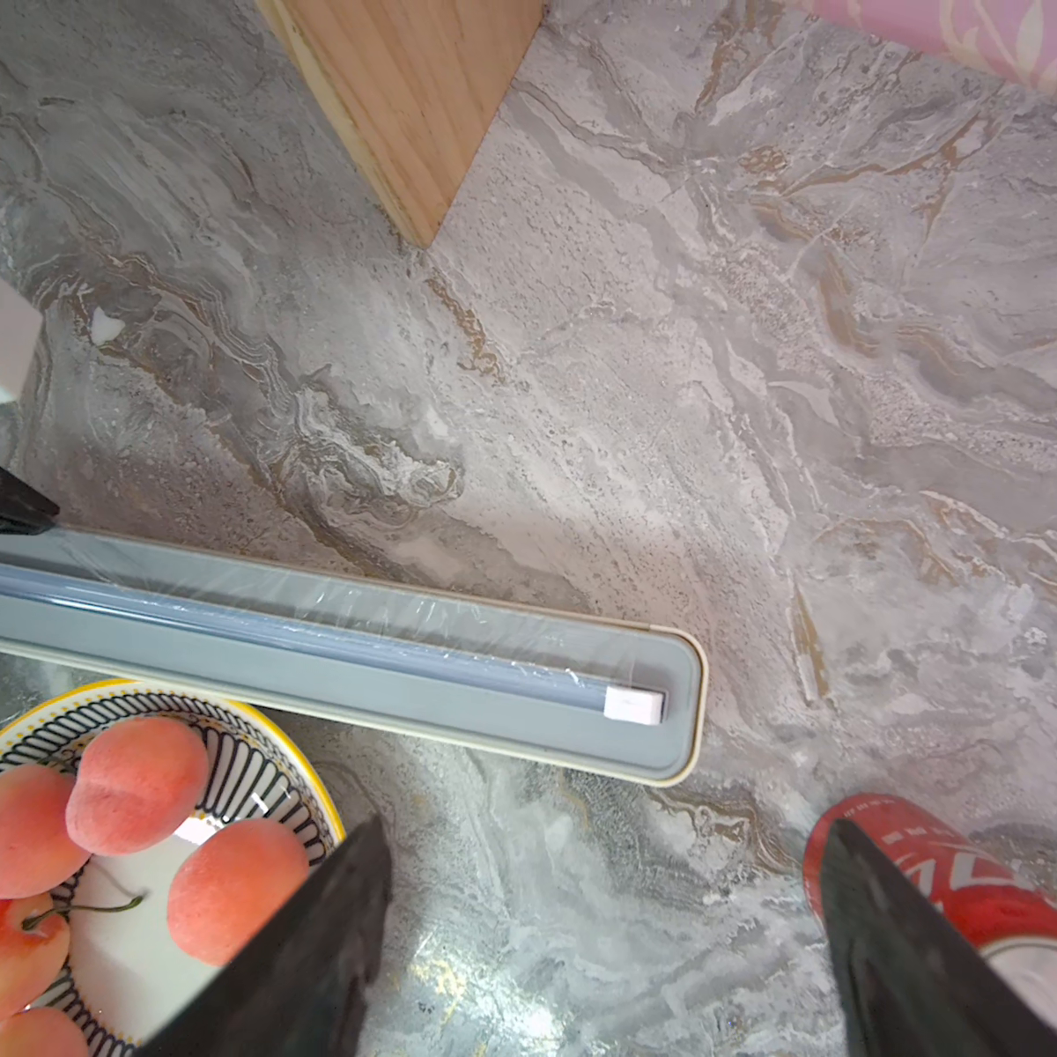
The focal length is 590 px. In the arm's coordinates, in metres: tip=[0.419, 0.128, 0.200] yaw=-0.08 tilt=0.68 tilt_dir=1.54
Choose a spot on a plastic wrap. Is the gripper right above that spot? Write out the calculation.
Plastic wrap: at (580, 691)
Spot straight below the gripper: (614, 744)
Offset right in the image ≈ -0.012 m
Offset up in the image ≈ 0.017 m
Image right, in the arm's axes = (cos(yaw), sin(yaw)) = (cos(-0.08), sin(-0.08)) = (0.997, -0.080)
Image up, in the arm's axes = (-sin(yaw), cos(yaw)) = (0.080, 0.997)
Move = offset right × image right + offset up × image up = -0.012 × (0.997, -0.080) + 0.017 × (0.080, 0.997) = (-0.011, 0.018) m
New position = tip + move = (0.419, 0.128) + (-0.011, 0.018) = (0.408, 0.146) m
Distance to move = √((-0.011)² + 0.018²) = 0.021 m
Lined up (within 0.02 m)? 0.021 ≥ 0.02, so no
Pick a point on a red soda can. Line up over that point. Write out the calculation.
Red soda can: at (1045, 952)
Spot straight below the gripper: (614, 744)
Offset right in the image ≈ 0.110 m
Offset up in the image ≈ -0.039 m
Image right, in the arm's axes = (cos(yaw), sin(yaw)) = (cos(-0.08), sin(-0.08)) = (0.997, -0.080)
Image up, in the arm's axes = (-sin(yaw), cos(yaw)) = (0.080, 0.997)
Move = offset right × image right + offset up × image up = 0.110 × (0.997, -0.080) + (-0.039) × (0.080, 0.997) = (0.107, -0.048) m
New position = tip + move = (0.419, 0.128) + (0.107, -0.048) = (0.526, 0.080) m
Distance to move = √(0.107² + (-0.048)²) = 0.117 m
Lined up before the move (within 0.02 m)? 0.117 ≥ 0.02, so no
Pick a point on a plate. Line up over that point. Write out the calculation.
Plate: at (129, 981)
Spot straight below the gripper: (614, 744)
Offset right in the image ≈ -0.218 m
Offset up in the image ≈ -0.106 m
Image right, in the arm's axes = (cos(yaw), sin(yaw)) = (cos(-0.08), sin(-0.08)) = (0.997, -0.080)
Image up, in the arm's axes = (-sin(yaw), cos(yaw)) = (0.080, 0.997)
Move = offset right × image right + offset up × image up = -0.218 × (0.997, -0.080) + (-0.106) × (0.080, 0.997) = (-0.226, -0.088) m
New position = tip + move = (0.419, 0.128) + (-0.226, -0.088) = (0.193, 0.040) m
Distance to move = √((-0.226)² + (-0.088)²) = 0.243 m
Lined up before the move (within 0.02 m)? 0.243 ≥ 0.02, so no
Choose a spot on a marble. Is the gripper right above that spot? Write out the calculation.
Marble: at (880, 372)
Spot straight below the gripper: (614, 744)
Offset right in the image ≈ 0.132 m
Offset up in the image ≈ 0.159 m
Image right, in the arm's axes = (cos(yaw), sin(yaw)) = (cos(-0.08), sin(-0.08)) = (0.997, -0.080)
Image up, in the arm's axes = (-sin(yaw), cos(yaw)) = (0.080, 0.997)
Move = offset right × image right + offset up × image up = 0.132 × (0.997, -0.080) + 0.159 × (0.080, 0.997) = (0.144, 0.148) m
New position = tip + move = (0.419, 0.128) + (0.144, 0.148) = (0.563, 0.276) m
Distance to move = √(0.144² + 0.148²) = 0.206 m
Lined up (within 0.02 m)? 0.206 ≥ 0.02, so no
